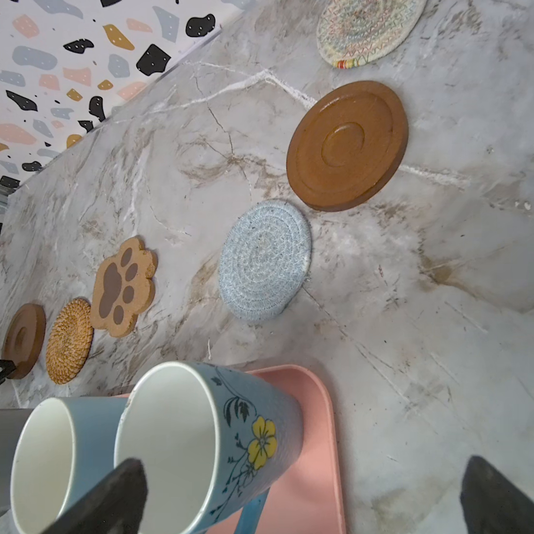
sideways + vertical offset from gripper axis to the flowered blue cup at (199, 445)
It's 6.8 centimeters left and 10.0 centimeters down.
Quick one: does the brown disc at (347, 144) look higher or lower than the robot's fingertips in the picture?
The brown disc at (347, 144) is higher in the picture.
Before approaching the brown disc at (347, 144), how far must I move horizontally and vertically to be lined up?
4.1 centimeters right and 6.5 centimeters up.
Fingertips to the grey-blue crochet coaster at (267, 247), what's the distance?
About 22.2 centimeters straight-line.
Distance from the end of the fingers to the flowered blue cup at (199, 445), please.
About 15.1 centimeters from the flowered blue cup.
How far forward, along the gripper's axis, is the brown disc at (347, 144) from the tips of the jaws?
About 24.0 centimeters.
